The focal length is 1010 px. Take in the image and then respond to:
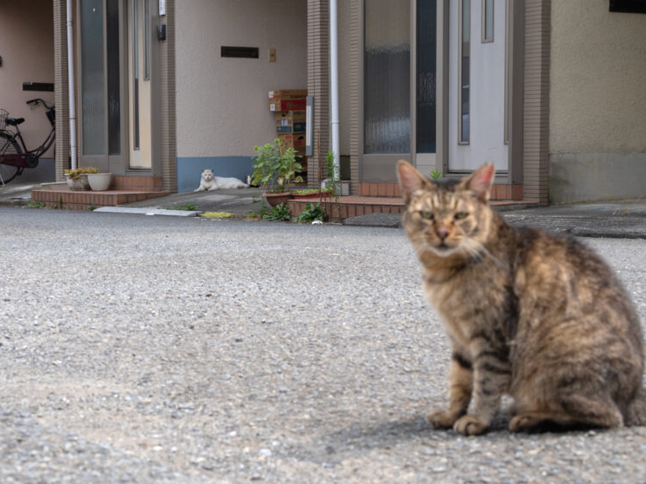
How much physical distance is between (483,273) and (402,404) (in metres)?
0.81

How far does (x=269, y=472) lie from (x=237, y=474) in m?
0.10

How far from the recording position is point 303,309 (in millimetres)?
5671

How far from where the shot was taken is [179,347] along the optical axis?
15.7ft

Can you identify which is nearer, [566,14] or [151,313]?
[151,313]

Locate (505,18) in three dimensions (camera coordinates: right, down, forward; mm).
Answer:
(2189, -2682, 12163)

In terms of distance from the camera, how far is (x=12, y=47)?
22277mm

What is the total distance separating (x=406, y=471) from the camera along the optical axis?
304 centimetres

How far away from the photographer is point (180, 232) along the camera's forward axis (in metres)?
10.6

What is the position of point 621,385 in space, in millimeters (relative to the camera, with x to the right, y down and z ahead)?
(928, 445, 3156)

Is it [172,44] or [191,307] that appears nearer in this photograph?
[191,307]

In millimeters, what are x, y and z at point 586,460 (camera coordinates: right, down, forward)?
(782, 647, 3008)

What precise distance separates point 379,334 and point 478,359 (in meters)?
1.83

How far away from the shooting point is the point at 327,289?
6.39 m

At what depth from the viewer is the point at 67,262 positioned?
7.86m

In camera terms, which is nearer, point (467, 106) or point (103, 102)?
point (467, 106)

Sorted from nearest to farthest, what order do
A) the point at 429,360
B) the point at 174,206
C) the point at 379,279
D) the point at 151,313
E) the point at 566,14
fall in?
the point at 429,360 → the point at 151,313 → the point at 379,279 → the point at 566,14 → the point at 174,206

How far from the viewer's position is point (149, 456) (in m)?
3.21

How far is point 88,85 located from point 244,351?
595 inches

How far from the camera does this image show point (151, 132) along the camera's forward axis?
55.7 feet

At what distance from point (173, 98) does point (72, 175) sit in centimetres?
231

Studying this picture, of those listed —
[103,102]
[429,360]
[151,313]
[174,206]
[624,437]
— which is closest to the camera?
[624,437]

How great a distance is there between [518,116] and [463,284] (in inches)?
365
